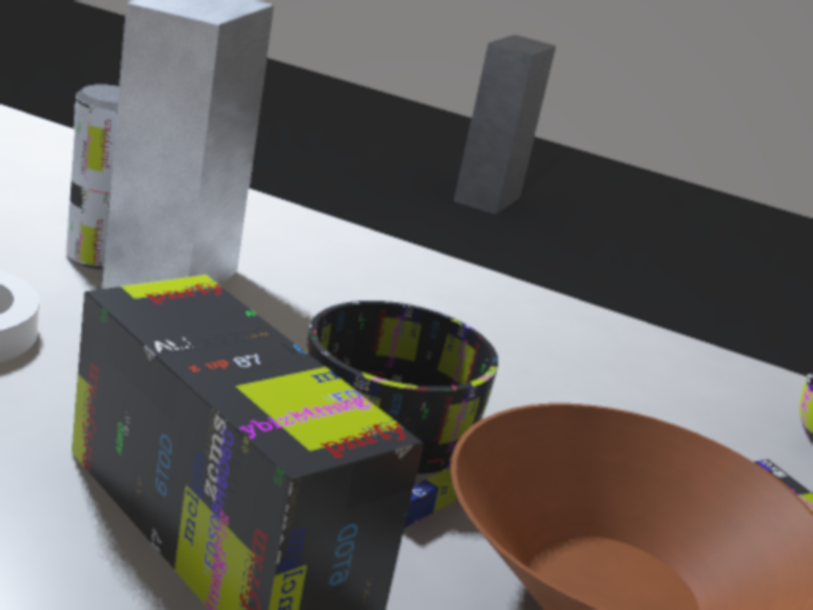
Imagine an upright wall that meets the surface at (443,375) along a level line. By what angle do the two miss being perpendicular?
84 degrees
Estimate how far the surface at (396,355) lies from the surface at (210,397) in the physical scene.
0.27m
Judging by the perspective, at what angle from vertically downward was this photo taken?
66 degrees
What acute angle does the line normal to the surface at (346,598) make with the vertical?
90 degrees
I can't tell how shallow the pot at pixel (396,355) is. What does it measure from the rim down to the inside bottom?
0.06m
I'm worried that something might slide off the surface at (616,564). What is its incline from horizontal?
0 degrees
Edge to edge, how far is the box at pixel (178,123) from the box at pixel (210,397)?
0.15m
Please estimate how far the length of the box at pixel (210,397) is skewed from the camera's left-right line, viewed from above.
50 degrees
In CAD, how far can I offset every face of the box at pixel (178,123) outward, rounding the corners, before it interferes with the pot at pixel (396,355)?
0.12m
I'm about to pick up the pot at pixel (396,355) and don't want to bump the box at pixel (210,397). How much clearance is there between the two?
0.06m
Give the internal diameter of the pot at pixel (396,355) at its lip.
0.11m
